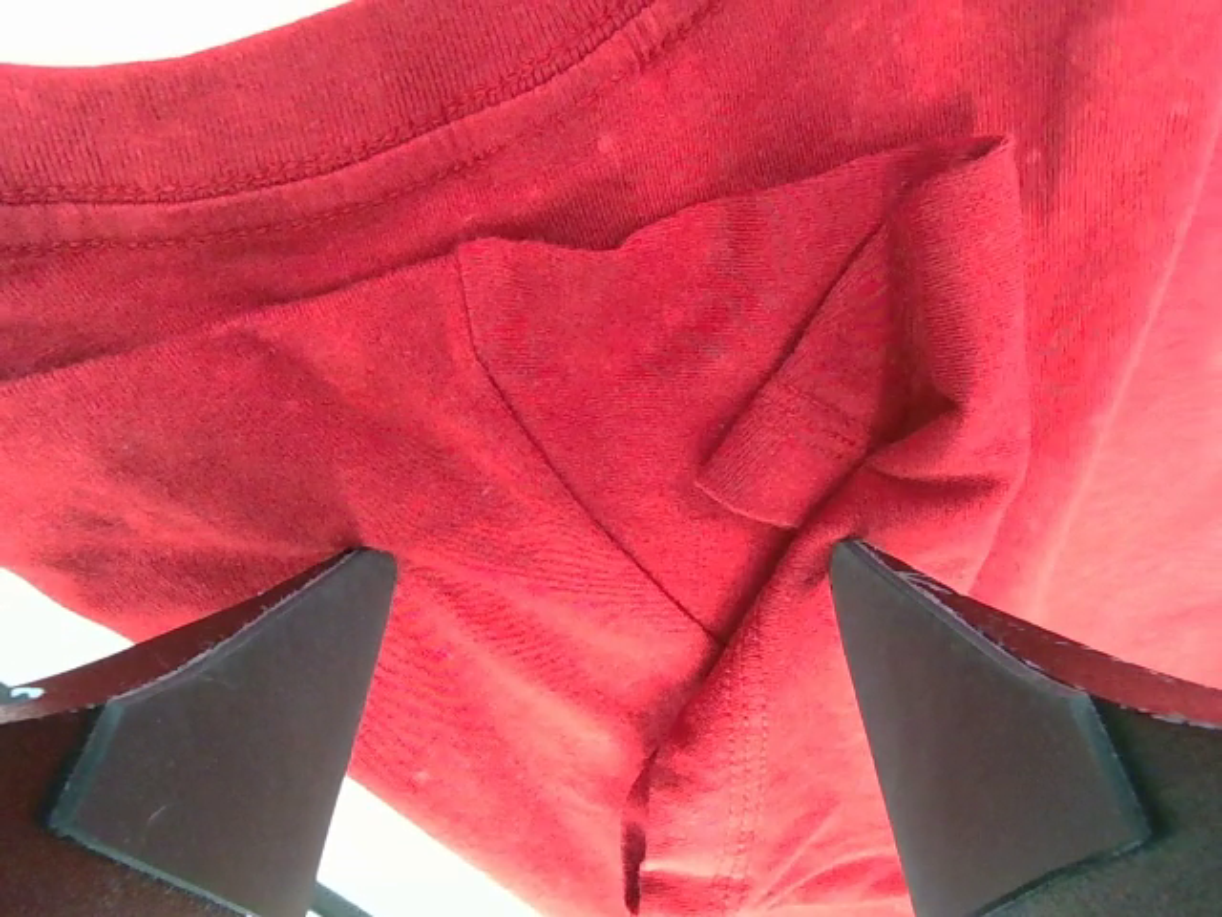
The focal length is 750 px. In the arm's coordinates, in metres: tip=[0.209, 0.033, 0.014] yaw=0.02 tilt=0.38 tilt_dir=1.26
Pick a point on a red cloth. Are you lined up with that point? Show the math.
Red cloth: pixel (592, 306)
Where the gripper would land: (586, 541)
Gap right in the picture ≈ 0.003 m
Gap up in the picture ≈ 0.046 m
Picture right, in the arm's axes = (cos(yaw), sin(yaw)) = (cos(0.02), sin(0.02)) = (1.000, 0.020)
Picture up, in the arm's axes = (-sin(yaw), cos(yaw)) = (-0.020, 1.000)
Move = gap right * picture right + gap up * picture up = 0.003 * (1.000, 0.020) + 0.046 * (-0.020, 1.000) = (0.002, 0.046) m
Goal = tip + move = (0.209, 0.033) + (0.002, 0.046) = (0.211, 0.079) m
Distance to move = sqrt(0.002^2 + 0.046^2) = 0.046 m
Lined up (within 0.02 m)? 0.046 >= 0.02, so no
